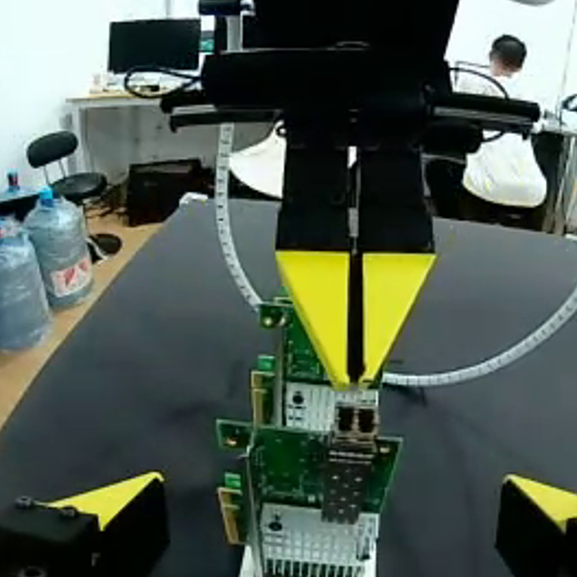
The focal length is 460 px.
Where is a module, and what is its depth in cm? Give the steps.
Location: (302, 499)
Opposite edges: (217, 424), (392, 470)
Apparent size = √((392 - 217)² + (470 - 424)²) = 181 px
Real size ≈ 6.6 cm
Depth = focal length × real size / apparent size = 460 × 6.6 / 181 = 16.8 cm
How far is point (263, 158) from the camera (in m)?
2.009
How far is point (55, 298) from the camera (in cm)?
163.1
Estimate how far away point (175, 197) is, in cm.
255.4
